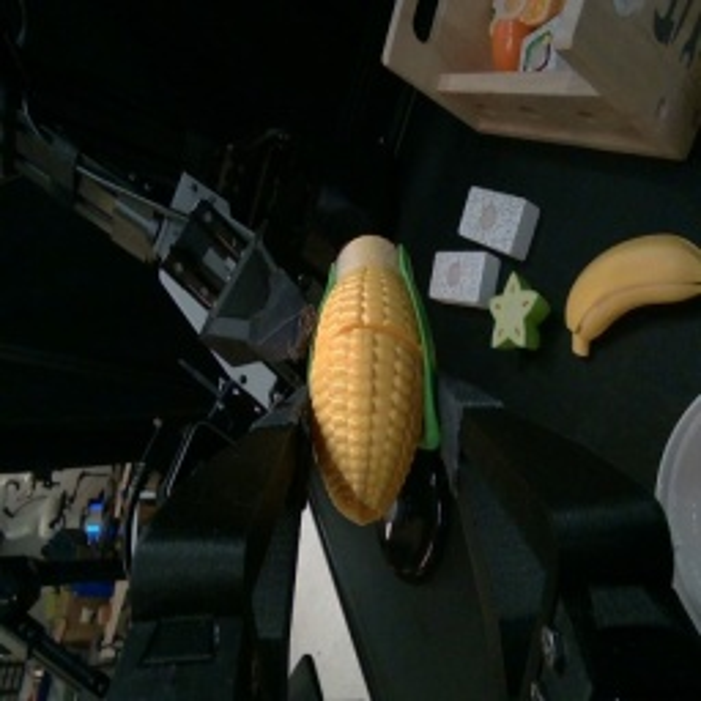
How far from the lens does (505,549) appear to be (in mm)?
110

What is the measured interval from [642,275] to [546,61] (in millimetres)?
160

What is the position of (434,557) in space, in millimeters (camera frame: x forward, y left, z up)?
(421, -79, -153)

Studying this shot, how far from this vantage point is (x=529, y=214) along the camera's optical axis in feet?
1.198

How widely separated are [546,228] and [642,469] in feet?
0.540

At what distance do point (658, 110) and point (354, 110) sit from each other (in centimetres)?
46.2

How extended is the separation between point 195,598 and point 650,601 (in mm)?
75

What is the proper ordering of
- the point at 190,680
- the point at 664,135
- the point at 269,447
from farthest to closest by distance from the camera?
the point at 664,135 → the point at 269,447 → the point at 190,680

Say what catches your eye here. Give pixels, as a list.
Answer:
- yellow plastic corn cob [373, 373]

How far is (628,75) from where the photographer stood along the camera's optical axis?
0.771 ft

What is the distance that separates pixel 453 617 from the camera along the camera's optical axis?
0.396 m

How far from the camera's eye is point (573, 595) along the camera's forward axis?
7.1 cm

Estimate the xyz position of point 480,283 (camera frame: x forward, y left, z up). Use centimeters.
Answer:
(39.2, -11.6, 4.5)

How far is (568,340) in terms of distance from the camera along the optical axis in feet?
1.087

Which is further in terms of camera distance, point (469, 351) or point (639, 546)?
point (469, 351)

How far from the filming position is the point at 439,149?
51.8cm

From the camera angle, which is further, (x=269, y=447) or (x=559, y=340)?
(x=559, y=340)

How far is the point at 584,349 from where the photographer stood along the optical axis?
1.020 feet
